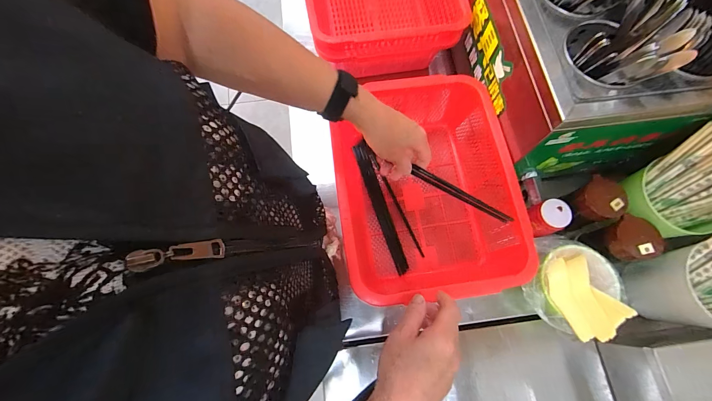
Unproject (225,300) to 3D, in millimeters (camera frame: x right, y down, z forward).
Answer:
(-66, 51, 157)

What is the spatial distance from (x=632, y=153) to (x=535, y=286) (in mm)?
265

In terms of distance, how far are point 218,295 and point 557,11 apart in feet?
1.671

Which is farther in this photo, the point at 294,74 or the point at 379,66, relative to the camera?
the point at 379,66

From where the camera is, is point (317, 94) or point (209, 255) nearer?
point (209, 255)

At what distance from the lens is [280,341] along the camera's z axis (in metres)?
0.179

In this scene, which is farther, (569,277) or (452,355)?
(569,277)

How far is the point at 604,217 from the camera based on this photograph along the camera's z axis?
17.43 inches

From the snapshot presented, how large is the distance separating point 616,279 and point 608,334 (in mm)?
85

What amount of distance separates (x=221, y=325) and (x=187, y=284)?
0.090ft

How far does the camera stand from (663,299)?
44.5cm

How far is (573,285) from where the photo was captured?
44.5 centimetres

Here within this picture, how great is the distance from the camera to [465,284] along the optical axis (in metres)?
0.408

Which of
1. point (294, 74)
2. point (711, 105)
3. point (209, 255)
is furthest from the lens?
point (711, 105)

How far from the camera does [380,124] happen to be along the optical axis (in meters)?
0.399

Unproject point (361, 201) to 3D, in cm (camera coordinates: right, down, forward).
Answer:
(1.0, 0.1, 54.3)

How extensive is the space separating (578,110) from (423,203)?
257 millimetres

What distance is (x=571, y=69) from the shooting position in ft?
1.251

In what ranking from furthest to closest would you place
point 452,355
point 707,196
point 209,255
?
point 707,196 > point 452,355 > point 209,255

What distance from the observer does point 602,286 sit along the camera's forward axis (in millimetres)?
449

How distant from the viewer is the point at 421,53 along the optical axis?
0.537m

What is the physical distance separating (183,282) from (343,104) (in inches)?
10.96

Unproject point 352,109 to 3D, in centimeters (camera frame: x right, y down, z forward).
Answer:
(-0.4, -10.8, 36.9)
